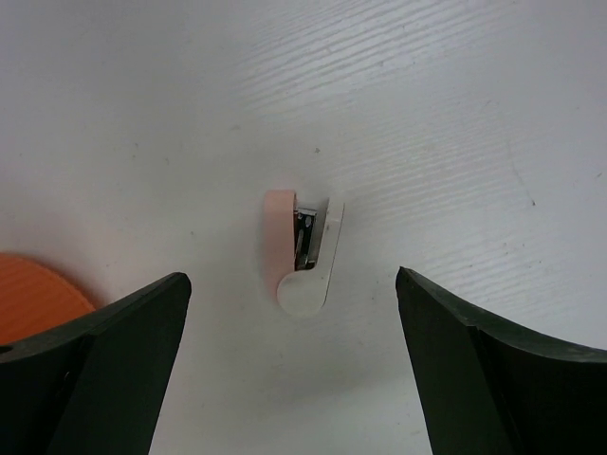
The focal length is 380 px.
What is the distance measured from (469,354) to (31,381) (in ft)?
0.282

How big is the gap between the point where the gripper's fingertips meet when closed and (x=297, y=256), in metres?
0.048

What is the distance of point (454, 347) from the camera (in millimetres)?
91

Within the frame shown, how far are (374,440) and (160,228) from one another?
195 mm

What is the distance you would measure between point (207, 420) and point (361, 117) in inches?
8.53

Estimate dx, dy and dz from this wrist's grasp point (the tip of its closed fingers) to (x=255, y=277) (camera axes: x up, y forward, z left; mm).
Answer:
(-9, 75, 24)

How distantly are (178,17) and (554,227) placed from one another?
234 millimetres

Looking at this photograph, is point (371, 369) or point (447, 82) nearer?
point (447, 82)

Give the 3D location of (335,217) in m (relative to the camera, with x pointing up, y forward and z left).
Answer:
(0.006, 0.188, -0.015)

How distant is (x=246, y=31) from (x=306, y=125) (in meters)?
0.057

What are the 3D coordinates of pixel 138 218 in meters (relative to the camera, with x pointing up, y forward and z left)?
(0.007, 0.217, 0.097)

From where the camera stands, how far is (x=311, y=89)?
0.198 meters

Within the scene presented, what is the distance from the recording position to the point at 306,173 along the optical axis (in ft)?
0.684

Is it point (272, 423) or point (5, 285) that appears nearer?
point (5, 285)

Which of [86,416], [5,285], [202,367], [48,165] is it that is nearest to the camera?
[86,416]

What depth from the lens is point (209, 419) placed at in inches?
9.80

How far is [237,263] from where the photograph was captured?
0.222 m

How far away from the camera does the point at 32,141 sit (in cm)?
20.9

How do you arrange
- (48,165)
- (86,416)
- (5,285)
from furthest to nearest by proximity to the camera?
(48,165), (5,285), (86,416)

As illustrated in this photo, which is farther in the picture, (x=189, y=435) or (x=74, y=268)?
(x=189, y=435)

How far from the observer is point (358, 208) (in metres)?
0.212

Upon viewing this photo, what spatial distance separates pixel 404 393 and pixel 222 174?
0.178m

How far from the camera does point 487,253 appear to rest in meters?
0.216

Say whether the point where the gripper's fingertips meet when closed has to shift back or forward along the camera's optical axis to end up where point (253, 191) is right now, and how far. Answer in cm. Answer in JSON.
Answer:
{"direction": "forward", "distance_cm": 6.2}

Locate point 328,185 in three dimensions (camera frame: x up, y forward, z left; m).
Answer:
(0.025, 0.209, -0.013)

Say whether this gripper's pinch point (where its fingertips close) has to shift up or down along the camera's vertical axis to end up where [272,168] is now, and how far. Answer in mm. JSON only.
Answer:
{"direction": "up", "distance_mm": 54}

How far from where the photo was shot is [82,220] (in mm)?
219
